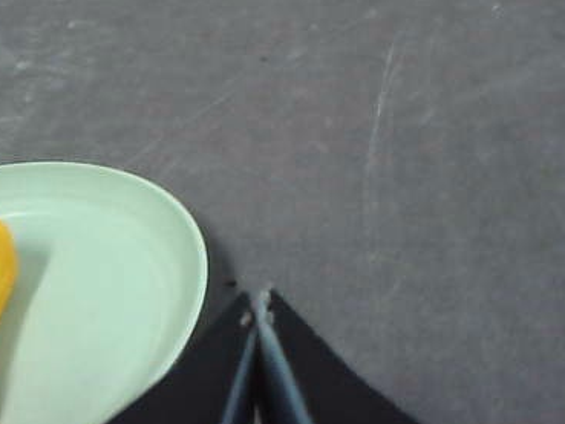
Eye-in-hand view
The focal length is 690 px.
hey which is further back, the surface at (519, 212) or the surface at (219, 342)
surface at (519, 212)
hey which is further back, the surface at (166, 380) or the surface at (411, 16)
surface at (411, 16)
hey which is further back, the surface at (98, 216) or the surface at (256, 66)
surface at (256, 66)
